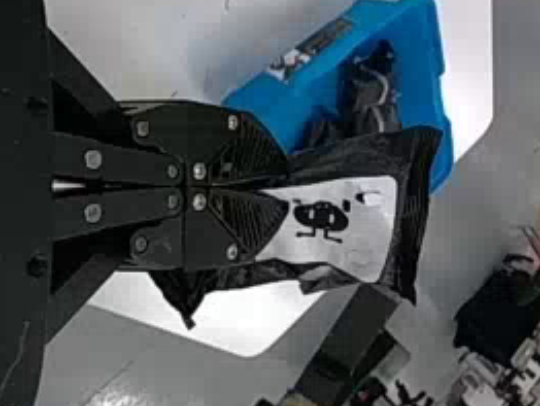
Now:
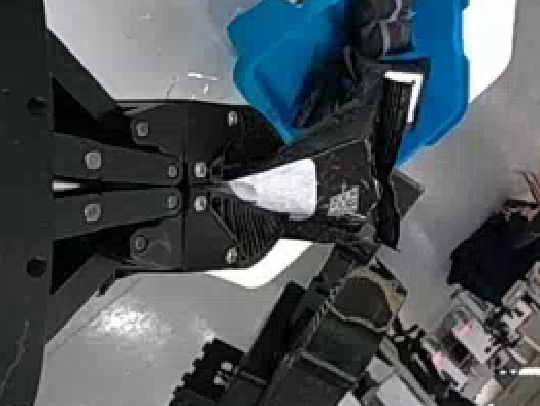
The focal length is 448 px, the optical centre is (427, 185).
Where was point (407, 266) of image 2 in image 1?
[411, 332]
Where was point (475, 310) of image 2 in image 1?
[484, 373]
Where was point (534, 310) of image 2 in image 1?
out of view
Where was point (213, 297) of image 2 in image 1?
[211, 374]
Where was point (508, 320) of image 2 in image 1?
[519, 382]
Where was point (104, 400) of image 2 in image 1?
out of view
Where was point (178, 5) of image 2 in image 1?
[176, 86]
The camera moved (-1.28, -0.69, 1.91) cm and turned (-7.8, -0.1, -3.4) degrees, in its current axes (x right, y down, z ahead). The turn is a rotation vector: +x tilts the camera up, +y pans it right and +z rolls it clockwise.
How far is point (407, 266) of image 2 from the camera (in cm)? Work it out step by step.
In image 1: (411, 332)
Lens distortion: small
Without the rotation = (411, 332) rotated by (7.8, 0.1, 3.4) degrees = (406, 266)
Shift in x = 406 - 407 = -1 px, too small to triangulate
Depth ≈ 423.8 cm
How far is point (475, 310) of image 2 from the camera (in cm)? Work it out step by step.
In image 1: (484, 373)
Lens distortion: small
Without the rotation = (484, 373) rotated by (7.8, 0.1, 3.4) degrees = (473, 308)
Shift in x = 473 - 475 = -2 px, too small to triangulate
Depth ≈ 745.3 cm
